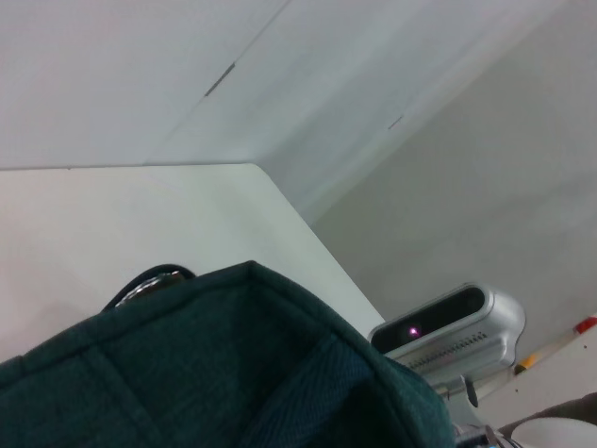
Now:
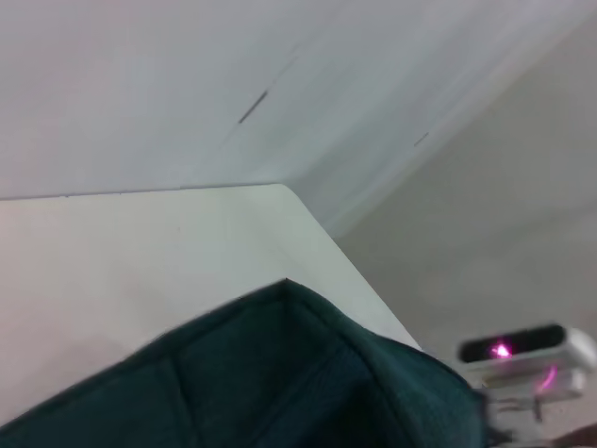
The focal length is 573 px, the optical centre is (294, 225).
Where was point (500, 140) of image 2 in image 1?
[474, 125]
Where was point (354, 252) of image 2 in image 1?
[327, 237]
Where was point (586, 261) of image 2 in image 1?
[556, 247]
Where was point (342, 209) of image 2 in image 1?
[316, 193]
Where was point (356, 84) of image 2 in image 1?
[329, 60]
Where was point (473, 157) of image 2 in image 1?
[447, 143]
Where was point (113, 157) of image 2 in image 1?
[67, 127]
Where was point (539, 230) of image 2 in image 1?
[511, 216]
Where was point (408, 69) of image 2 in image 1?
[383, 46]
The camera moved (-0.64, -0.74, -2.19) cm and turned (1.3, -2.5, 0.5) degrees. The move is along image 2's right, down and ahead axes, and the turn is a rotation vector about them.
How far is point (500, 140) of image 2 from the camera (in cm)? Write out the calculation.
Same point in image 1: (474, 125)
Lens distortion: small
Corrected for the turn = (474, 125) rotated by (-1.3, 2.5, -0.5) degrees = (500, 135)
Parallax in y = 135 - 140 = -5 px, too small to triangulate
Depth ~ 154.1 cm
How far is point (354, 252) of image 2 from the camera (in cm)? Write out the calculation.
Same point in image 1: (327, 237)
Lens distortion: small
Corrected for the turn = (327, 237) rotated by (-1.3, 2.5, -0.5) degrees = (352, 250)
Parallax in x = 352 - 354 = -2 px, too small to triangulate
Depth ~ 173.6 cm
